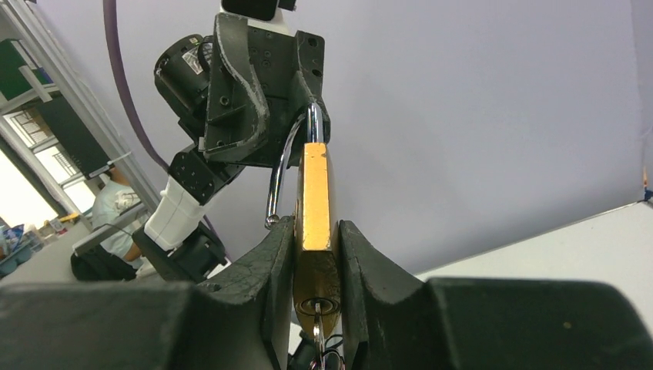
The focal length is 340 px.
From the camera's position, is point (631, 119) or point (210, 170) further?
point (631, 119)

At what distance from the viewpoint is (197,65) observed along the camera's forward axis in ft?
0.972

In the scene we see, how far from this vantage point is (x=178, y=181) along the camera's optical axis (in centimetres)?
37.8

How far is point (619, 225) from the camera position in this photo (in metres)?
0.691

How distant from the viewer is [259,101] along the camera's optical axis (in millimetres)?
188

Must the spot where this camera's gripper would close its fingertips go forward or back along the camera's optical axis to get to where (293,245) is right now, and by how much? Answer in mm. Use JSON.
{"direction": "back", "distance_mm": 26}

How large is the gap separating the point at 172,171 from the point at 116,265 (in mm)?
2474

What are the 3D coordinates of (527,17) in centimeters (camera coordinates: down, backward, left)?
(-31.0, -61.2, -37.8)

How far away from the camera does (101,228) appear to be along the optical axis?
901 mm

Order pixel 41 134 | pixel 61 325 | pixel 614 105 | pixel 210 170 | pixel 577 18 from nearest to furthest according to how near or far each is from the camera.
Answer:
pixel 61 325, pixel 210 170, pixel 577 18, pixel 614 105, pixel 41 134

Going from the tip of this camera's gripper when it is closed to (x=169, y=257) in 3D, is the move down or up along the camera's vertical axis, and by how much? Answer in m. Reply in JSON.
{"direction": "down", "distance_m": 0.096}

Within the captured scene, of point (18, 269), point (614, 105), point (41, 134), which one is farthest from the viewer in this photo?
point (41, 134)

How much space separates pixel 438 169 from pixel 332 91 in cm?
29.3

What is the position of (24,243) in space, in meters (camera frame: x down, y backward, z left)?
(0.400, -2.226, 2.023)

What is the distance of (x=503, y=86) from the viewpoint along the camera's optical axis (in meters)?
0.667

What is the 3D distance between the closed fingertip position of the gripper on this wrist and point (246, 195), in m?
0.656

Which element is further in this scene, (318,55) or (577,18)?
(577,18)

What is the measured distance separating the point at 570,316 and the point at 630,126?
3.015 feet

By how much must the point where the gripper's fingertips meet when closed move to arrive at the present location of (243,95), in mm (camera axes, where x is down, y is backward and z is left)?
(-77, -70, 50)

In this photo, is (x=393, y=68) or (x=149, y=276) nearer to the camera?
(x=393, y=68)

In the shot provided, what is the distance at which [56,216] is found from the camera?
2653mm

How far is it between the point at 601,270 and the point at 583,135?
281 mm

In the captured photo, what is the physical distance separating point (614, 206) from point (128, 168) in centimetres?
111.2

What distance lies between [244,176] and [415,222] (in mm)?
416

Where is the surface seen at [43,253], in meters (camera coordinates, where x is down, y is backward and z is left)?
(0.474, -2.257, 1.920)

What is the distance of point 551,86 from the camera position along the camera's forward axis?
66.4 cm

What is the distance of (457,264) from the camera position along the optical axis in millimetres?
787
